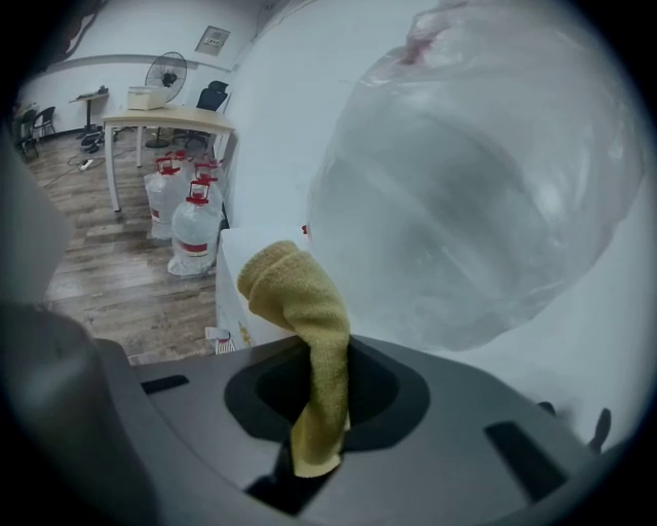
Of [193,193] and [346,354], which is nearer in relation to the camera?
[346,354]

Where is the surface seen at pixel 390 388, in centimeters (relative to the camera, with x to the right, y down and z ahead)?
(2.7, 5.8, 5.5)

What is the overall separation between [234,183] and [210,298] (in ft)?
2.610

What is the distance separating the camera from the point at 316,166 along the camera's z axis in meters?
0.405

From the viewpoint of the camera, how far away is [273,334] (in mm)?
122

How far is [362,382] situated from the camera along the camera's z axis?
77mm

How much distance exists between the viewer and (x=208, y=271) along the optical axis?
2.772ft

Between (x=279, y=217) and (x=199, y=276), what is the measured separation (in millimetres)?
719

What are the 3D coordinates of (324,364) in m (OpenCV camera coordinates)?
(-0.003, 0.063, 0.083)

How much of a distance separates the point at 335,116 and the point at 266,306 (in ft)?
1.651

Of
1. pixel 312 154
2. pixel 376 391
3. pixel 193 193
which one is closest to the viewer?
pixel 376 391

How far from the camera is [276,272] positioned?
90 millimetres

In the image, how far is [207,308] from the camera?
2.372 feet

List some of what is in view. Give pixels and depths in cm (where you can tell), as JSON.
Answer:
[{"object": "yellow cloth", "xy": [309, 330], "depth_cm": 9.0}, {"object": "bottle", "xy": [463, 175]}]

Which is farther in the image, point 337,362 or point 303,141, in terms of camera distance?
point 303,141

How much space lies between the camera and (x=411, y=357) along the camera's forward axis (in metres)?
0.068

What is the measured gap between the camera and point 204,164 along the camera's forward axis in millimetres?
759

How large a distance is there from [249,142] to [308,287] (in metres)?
1.102
